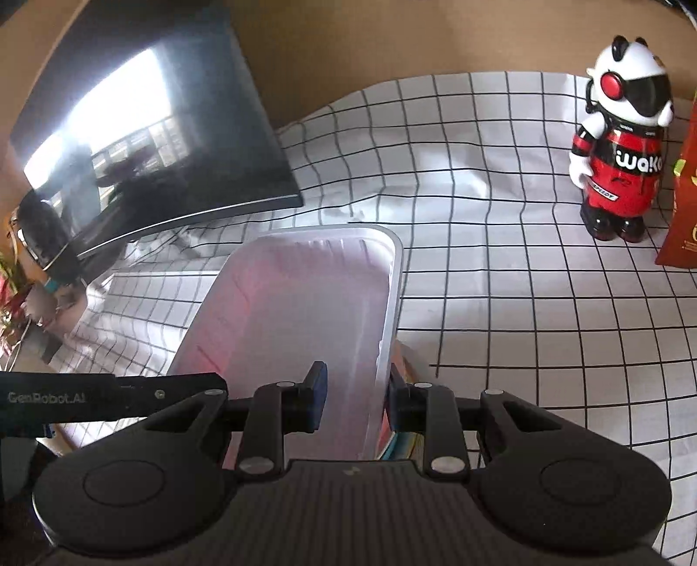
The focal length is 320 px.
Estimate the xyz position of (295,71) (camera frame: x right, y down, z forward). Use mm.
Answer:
(-71, -302, 372)

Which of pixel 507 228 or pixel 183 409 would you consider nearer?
pixel 183 409

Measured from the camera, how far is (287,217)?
19.12 inches

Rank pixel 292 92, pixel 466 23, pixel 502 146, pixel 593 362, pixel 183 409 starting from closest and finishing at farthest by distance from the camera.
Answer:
pixel 183 409 < pixel 593 362 < pixel 466 23 < pixel 502 146 < pixel 292 92

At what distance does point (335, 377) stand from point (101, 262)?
859 millimetres

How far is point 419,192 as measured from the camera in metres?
0.39

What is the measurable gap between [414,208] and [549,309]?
0.667 ft

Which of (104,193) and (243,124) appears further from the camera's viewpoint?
(104,193)

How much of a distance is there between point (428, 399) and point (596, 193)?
0.34 meters

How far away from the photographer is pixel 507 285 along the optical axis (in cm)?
30.6

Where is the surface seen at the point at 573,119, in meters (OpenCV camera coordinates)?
(0.293, -0.214, 0.292)

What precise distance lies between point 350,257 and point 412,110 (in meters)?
0.30

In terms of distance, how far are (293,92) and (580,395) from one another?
19.83 inches

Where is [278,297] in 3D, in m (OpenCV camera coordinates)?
(-0.041, 0.007, 0.188)

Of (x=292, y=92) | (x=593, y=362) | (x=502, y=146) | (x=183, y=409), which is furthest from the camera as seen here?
(x=292, y=92)

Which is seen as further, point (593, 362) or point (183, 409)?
point (593, 362)

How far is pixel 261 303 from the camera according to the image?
0.618ft

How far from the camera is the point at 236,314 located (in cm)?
17.9

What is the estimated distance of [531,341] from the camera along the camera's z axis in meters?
0.26

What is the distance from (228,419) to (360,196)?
1.280 feet

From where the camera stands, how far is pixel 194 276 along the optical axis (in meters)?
0.41

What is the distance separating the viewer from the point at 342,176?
0.43 meters

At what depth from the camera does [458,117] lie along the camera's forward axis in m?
0.36
